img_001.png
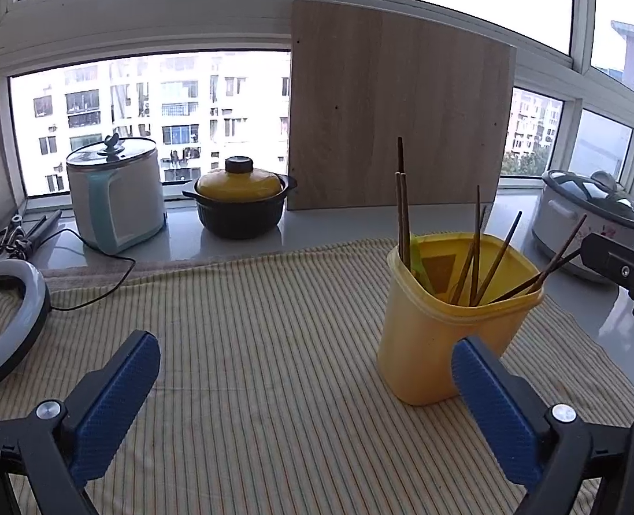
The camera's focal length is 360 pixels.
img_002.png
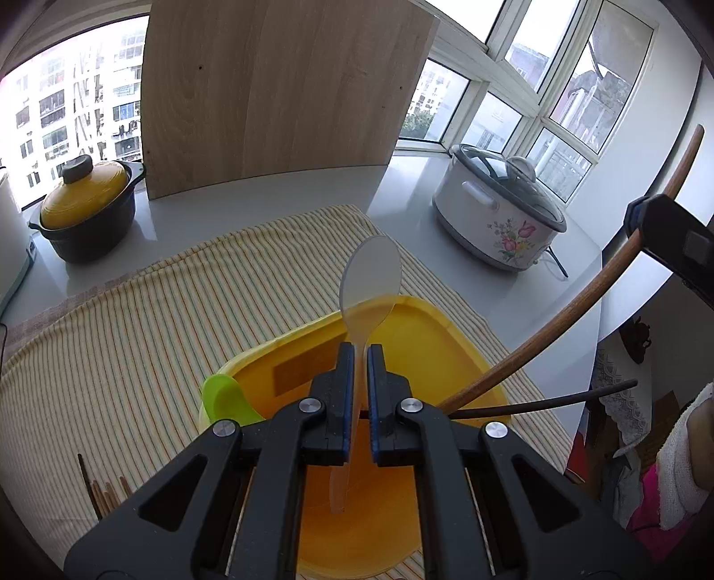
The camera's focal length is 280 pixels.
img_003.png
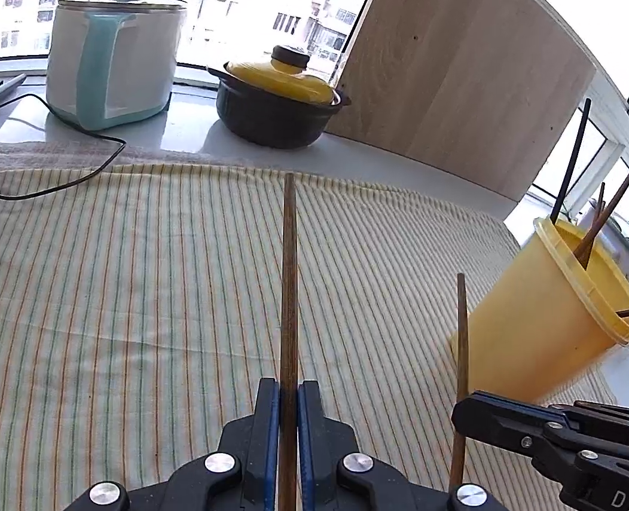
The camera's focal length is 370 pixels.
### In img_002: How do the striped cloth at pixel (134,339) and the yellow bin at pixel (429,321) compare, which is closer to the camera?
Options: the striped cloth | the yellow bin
the yellow bin

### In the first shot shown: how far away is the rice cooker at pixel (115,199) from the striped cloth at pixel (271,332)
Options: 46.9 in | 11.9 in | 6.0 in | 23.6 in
11.9 in

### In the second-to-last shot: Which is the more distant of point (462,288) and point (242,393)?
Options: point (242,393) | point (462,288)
point (462,288)

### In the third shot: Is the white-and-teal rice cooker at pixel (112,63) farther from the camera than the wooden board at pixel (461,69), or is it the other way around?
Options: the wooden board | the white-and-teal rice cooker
the wooden board

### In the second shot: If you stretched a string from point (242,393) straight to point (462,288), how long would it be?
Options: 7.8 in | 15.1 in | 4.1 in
15.1 in

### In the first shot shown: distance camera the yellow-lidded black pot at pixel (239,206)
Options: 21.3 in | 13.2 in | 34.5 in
21.3 in

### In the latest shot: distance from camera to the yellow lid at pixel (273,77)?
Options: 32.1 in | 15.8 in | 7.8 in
15.8 in

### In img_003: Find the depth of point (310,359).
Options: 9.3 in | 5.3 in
9.3 in

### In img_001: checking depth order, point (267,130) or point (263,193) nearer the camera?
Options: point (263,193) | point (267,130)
point (263,193)

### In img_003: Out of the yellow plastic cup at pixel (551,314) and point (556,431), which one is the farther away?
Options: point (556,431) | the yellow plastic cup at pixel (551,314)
the yellow plastic cup at pixel (551,314)

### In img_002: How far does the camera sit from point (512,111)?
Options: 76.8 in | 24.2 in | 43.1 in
43.1 in

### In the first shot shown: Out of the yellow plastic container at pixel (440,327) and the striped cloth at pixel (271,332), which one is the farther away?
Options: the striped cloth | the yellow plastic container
the striped cloth

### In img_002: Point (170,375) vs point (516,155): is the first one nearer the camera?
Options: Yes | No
Yes

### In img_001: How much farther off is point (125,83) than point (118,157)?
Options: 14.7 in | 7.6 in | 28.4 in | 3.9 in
3.9 in

